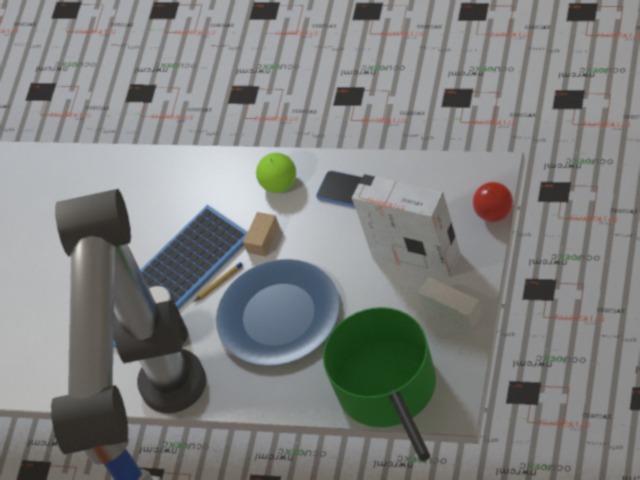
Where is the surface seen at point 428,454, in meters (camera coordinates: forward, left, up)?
(4.072, -0.195, -0.385)

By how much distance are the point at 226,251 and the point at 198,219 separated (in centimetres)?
10.7

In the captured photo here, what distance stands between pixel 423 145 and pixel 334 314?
1152 millimetres

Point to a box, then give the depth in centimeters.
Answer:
[261, 234], 455.9 centimeters

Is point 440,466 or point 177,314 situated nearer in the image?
point 177,314

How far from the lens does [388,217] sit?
4356mm

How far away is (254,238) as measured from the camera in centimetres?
455.7

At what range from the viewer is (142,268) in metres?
4.605

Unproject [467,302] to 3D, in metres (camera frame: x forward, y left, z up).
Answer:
(4.349, -0.283, -0.120)

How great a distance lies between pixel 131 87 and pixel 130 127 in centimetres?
13.1

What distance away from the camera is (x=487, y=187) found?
446.5 cm

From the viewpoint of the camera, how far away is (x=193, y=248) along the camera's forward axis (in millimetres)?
4603

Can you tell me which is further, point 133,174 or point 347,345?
point 133,174

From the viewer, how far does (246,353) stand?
4433mm

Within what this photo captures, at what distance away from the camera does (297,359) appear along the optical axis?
173.11 inches

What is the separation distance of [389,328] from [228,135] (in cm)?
141.5

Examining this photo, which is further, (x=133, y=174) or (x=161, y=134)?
(x=161, y=134)

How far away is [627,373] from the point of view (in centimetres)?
502.1

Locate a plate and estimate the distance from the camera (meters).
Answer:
[277,312], 4.484 meters
